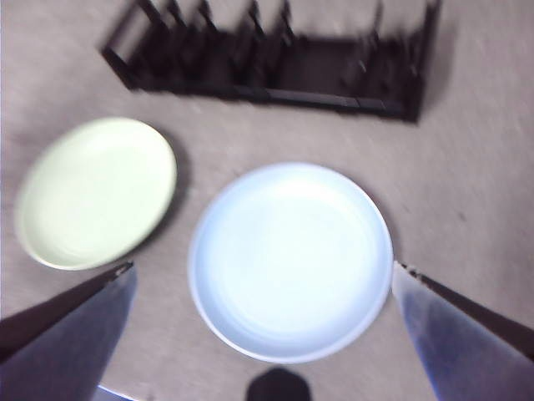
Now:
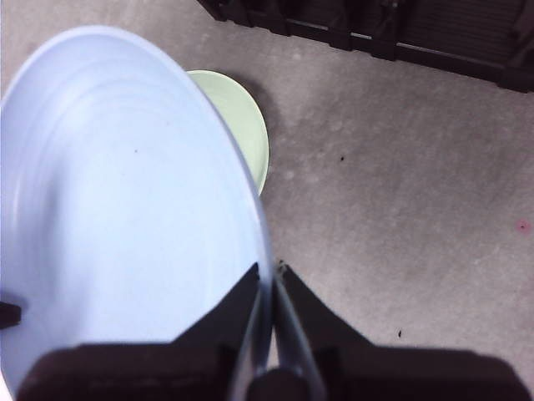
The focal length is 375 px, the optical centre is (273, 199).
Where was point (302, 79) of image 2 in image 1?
[201, 124]
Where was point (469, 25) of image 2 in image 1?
[315, 81]
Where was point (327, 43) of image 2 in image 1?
[218, 98]
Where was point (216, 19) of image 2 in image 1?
[131, 90]
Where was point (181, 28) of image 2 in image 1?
[99, 98]
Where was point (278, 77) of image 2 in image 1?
[182, 124]
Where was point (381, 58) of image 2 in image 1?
[259, 103]
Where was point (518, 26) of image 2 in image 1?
[344, 78]
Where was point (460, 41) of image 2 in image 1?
[310, 91]
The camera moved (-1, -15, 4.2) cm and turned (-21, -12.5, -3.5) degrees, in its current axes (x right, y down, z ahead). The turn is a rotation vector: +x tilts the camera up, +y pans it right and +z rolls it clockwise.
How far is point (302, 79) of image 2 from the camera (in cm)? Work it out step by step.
Match in image 1: (201, 124)
Lens distortion: small
Corrected for the turn = (201, 124) rotated by (21, 12.5, 3.5) degrees = (290, -38)
Shift in y = -38 - 79 = -117 px
Pixels from centre = -38 - 199 = -237 px
Depth = (focal length · move down - pixels from centre · move ahead) / shift = (375 · (-15) - (-237) · 4.2) / (-117) = (-5625 - (-995.4)) / (-117) = -4629.6 / (-117) = 39.6 cm
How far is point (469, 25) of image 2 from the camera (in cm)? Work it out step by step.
Match in image 1: (315, 81)
Lens distortion: small
Corrected for the turn = (315, 81) rotated by (21, 12.5, 3.5) degrees = (437, -107)
Shift in y = -107 - 25 = -132 px
Pixels from centre = -107 - 199 = -306 px
Depth = (focal length · move down - pixels from centre · move ahead) / shift = (375 · (-15) - (-306) · 4.2) / (-132) = (-5625 - (-1285.2)) / (-132) = -4339.8 / (-132) = 32.9 cm
